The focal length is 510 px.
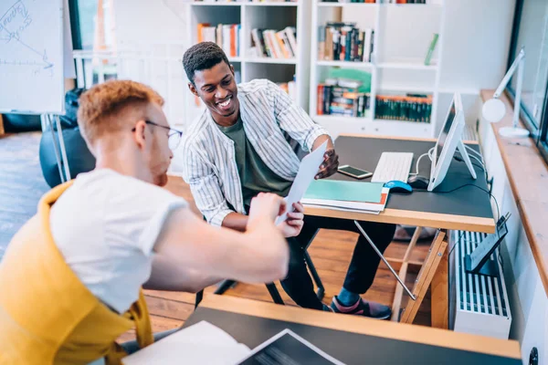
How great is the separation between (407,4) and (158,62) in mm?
2490

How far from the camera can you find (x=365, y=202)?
5.62ft

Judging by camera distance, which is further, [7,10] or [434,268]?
[7,10]

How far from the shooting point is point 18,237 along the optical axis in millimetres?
935

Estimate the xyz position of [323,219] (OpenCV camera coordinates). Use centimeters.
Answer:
(21, 15, 211)

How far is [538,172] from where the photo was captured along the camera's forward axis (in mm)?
2146

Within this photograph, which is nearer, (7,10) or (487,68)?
(7,10)

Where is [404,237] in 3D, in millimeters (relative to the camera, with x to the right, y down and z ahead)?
(803, 341, 3131)

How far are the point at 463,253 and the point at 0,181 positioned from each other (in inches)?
147

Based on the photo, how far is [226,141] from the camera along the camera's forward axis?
1977 mm

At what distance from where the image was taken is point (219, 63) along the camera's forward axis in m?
1.89

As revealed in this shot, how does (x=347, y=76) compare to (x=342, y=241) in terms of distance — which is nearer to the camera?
(x=342, y=241)

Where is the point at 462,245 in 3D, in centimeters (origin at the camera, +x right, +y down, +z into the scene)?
(86, 29, 231)

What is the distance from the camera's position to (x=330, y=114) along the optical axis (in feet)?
12.7

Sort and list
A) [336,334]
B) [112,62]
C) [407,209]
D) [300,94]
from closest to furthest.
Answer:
[336,334] < [407,209] < [300,94] < [112,62]

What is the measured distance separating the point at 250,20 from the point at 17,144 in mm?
3085

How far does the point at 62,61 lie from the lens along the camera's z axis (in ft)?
9.05

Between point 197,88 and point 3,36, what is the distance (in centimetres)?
156

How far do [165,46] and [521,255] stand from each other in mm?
3840

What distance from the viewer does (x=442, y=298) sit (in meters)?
2.10

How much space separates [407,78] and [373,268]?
262 cm

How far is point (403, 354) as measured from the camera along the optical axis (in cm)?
98

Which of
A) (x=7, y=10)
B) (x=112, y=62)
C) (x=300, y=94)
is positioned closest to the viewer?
(x=7, y=10)
